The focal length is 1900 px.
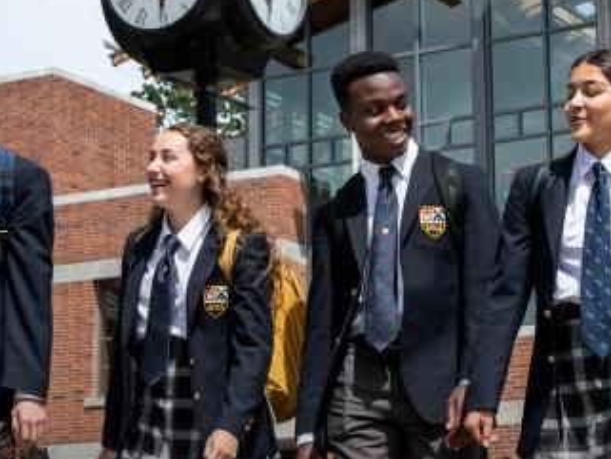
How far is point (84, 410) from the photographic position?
30.7m

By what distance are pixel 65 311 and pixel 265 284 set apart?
2502cm

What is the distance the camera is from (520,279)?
5.92 m

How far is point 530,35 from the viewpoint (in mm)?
33049

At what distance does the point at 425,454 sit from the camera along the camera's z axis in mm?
5990

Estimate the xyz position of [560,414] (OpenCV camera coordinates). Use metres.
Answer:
(0.75, 0.55, 5.61)

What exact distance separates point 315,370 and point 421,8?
28.8 metres

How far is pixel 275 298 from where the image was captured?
6.45m

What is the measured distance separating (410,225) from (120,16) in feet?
19.2

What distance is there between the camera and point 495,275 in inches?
236

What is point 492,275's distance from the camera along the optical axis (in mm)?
6146

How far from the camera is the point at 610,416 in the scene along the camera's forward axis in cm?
551

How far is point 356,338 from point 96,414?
81.3ft

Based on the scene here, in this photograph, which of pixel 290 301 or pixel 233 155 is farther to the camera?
pixel 233 155

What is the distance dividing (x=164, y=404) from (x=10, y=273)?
68 centimetres

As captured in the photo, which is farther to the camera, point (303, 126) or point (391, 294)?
point (303, 126)

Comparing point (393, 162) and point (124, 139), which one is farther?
point (124, 139)

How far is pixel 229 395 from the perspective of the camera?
6.11 meters

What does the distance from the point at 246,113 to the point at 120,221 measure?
725 cm

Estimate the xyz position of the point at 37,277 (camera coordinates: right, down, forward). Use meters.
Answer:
(-0.85, 0.15, 6.04)

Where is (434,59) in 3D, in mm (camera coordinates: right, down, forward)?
(2302, -3014, 33954)
